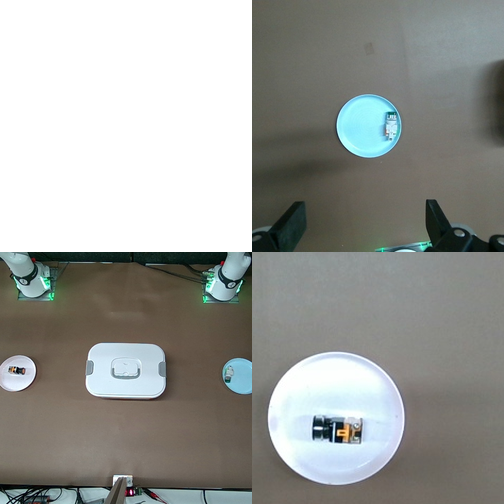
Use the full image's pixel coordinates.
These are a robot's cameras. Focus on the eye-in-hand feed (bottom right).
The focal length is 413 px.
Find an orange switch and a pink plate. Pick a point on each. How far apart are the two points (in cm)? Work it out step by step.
Orange switch: pixel (338, 430), depth ≈ 54.6 cm
Pink plate: pixel (290, 447), depth ≈ 58.4 cm
Gap across the image ≈ 7.2 cm
Depth gap = 58.4 - 54.6 = 3.8 cm
Straight-line distance = √(gap across the image² + depth gap²) = √(7.2² + 3.8²) = 8.1 cm
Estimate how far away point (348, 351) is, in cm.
55.4
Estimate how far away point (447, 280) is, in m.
0.530
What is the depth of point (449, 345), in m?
0.550
